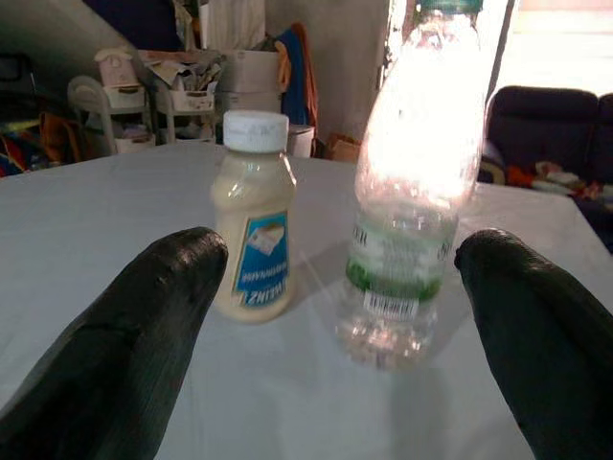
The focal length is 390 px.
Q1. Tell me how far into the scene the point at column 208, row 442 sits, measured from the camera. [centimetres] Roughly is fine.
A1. I'd say 18 centimetres.

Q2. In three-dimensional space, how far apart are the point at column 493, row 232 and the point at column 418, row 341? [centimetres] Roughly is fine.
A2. They're about 16 centimetres apart.

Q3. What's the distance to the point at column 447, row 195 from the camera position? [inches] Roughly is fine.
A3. Roughly 8 inches from the viewpoint.

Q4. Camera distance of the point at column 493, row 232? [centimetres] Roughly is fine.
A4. Close to 10 centimetres.

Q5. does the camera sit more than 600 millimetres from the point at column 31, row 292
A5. no

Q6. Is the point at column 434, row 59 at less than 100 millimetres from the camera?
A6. no

